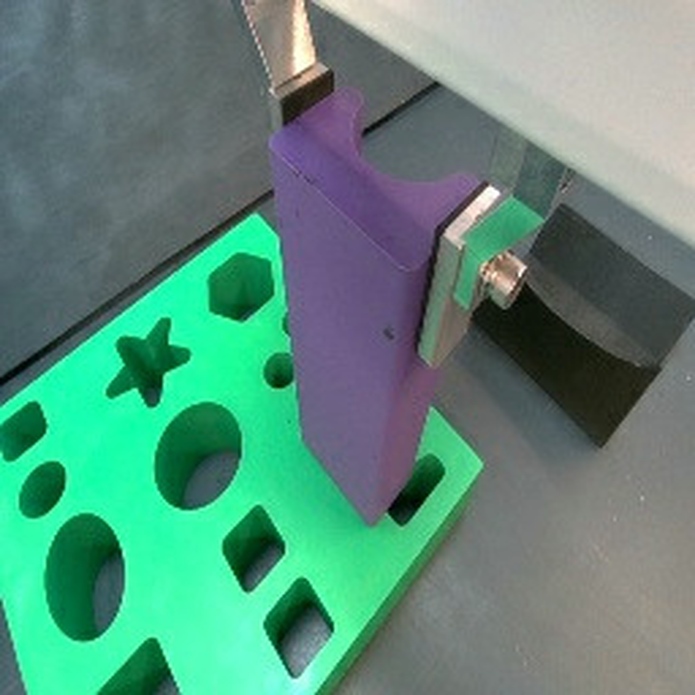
Point (137, 291) has a depth from the camera of 0.383 metres.
The z-distance from the camera to point (525, 552) is 0.268 metres.
Point (164, 294) is at a depth of 0.313 metres.
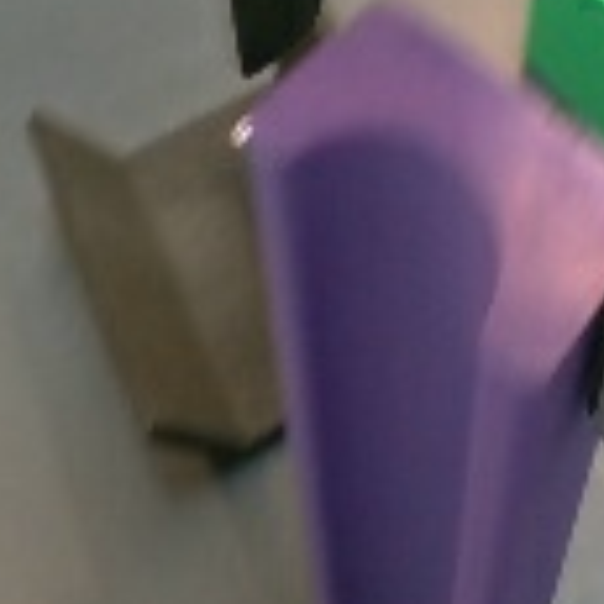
Point (76, 191) has a depth from the camera of 0.298 metres.
The z-distance from the camera to point (491, 454) is 0.123 metres.
Point (18, 280) is at a depth of 0.324 metres.
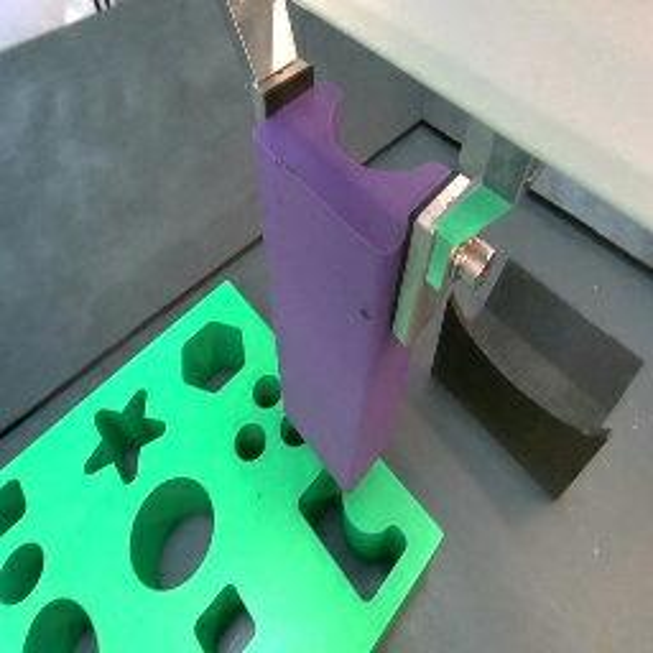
Point (167, 80) has a depth from the camera of 0.391 metres.
The z-distance from the camera to point (506, 618) is 0.260 metres.
Point (75, 457) is at a depth of 0.275 metres.
